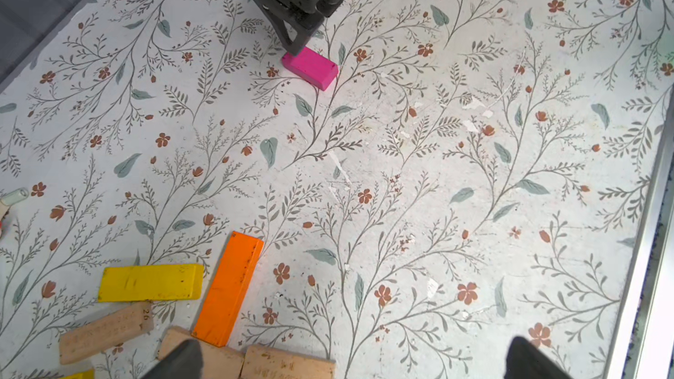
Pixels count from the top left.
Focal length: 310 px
[request] If the image were rotated 180 degrees, which side would the orange block at (227, 291) be on, right or left?
[reply] right
[request] Which way should a virtual pan shift the view, left or right, so that the orange block at (227, 291) drifts toward the edge?
[reply] right
